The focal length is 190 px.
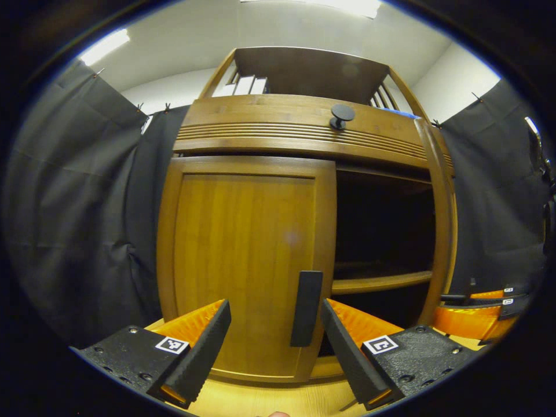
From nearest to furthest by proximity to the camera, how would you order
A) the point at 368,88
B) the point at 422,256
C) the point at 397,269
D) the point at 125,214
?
the point at 422,256 < the point at 397,269 < the point at 368,88 < the point at 125,214

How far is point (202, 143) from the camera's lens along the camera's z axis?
26.9cm

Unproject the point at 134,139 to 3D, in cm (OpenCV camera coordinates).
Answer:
(-91.5, -50.4, 83.9)

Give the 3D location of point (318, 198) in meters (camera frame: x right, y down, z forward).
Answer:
(0.060, -0.016, 0.265)

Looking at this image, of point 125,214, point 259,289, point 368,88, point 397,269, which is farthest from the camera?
point 125,214

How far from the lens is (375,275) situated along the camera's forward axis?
1.091 feet

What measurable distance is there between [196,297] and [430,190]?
0.521m

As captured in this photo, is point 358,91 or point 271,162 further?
point 358,91

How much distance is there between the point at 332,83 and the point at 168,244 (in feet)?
2.739

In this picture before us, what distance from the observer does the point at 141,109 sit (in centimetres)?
86.5

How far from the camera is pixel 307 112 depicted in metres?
0.283

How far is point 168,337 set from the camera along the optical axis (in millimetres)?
68

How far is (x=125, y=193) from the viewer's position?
2.607ft

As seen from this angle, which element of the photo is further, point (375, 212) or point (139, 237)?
point (139, 237)

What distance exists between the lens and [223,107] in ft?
0.949

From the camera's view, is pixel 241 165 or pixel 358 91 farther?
pixel 358 91

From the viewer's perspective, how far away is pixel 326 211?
26.3 cm

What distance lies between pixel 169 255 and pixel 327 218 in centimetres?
25.0

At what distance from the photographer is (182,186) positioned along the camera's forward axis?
0.867 feet

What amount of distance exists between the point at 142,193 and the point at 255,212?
95.3 cm

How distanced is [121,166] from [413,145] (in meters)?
1.276

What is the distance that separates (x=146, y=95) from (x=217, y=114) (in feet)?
6.182

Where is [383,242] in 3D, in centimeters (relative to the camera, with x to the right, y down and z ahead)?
(36.7, 13.2, 55.9)
